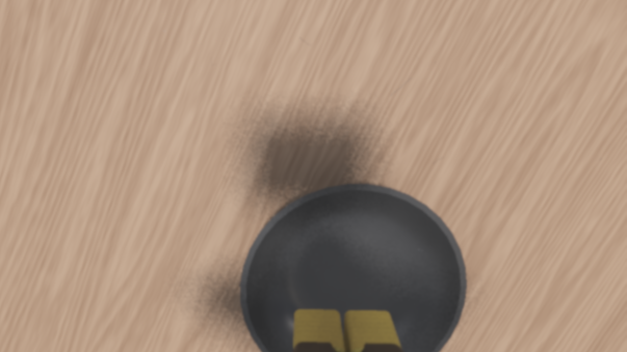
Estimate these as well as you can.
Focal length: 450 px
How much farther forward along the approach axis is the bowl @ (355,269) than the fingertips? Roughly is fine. In the gripper's forward direction, the gap from the tips to the bowl @ (355,269) measures 5 inches.
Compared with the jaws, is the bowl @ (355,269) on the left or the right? The bowl @ (355,269) is positioned to the gripper's right.
